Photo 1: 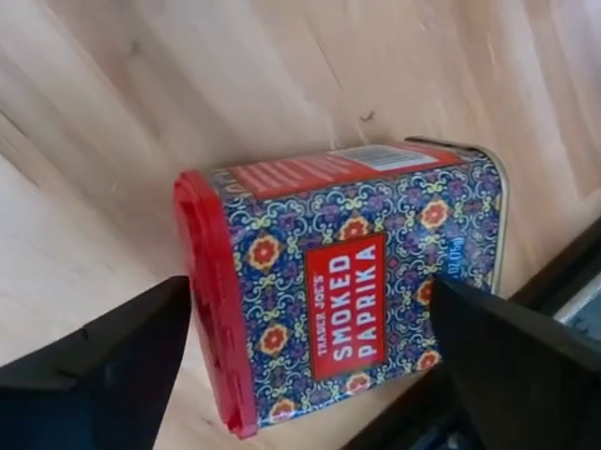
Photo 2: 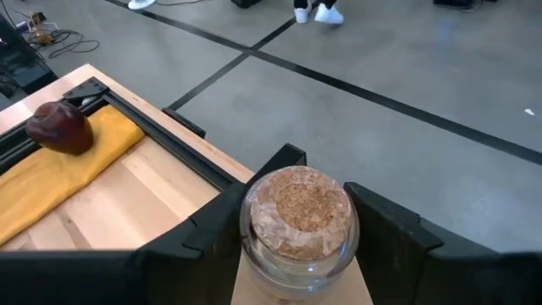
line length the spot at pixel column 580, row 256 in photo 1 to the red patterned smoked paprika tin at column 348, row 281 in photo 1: 15 cm
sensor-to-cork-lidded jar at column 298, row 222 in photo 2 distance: 8 cm
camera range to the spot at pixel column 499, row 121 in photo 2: 129 cm
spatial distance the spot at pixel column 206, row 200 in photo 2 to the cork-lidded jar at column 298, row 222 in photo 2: 27 cm
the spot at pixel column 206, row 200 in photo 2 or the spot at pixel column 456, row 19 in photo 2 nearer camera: the spot at pixel column 206, row 200 in photo 2
